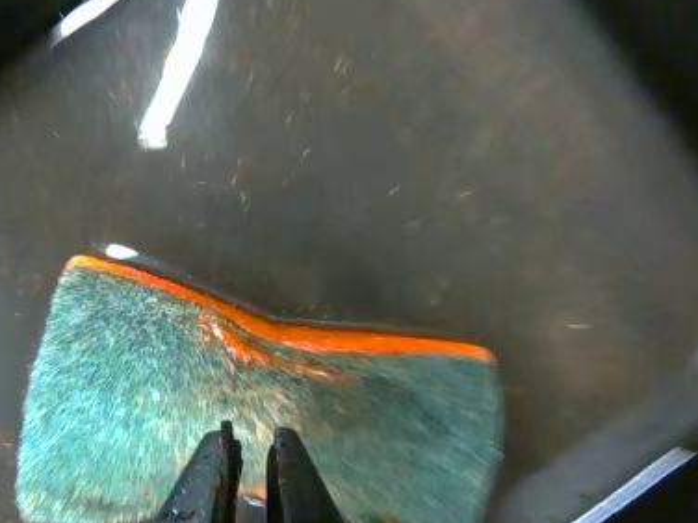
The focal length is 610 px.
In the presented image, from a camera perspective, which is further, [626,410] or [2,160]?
[626,410]

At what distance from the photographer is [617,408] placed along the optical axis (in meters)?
0.158

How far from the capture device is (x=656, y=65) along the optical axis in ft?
0.483

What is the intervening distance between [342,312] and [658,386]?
0.078 metres

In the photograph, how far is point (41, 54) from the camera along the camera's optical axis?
0.437 ft

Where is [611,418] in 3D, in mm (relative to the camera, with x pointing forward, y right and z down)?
(158, 63, 38)

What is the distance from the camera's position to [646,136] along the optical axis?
15.5 cm

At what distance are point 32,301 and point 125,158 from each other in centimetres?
4.2

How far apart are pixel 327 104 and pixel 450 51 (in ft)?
0.104

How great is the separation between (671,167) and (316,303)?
3.55 inches

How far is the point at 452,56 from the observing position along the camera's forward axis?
0.485 ft

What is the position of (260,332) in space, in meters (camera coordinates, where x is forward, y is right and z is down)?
(0.137, -0.021, 0.016)

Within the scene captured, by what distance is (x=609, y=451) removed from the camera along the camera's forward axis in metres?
0.158

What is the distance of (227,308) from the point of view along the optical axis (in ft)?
0.464

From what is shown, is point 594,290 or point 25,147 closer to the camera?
point 25,147

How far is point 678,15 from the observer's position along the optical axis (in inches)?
5.26
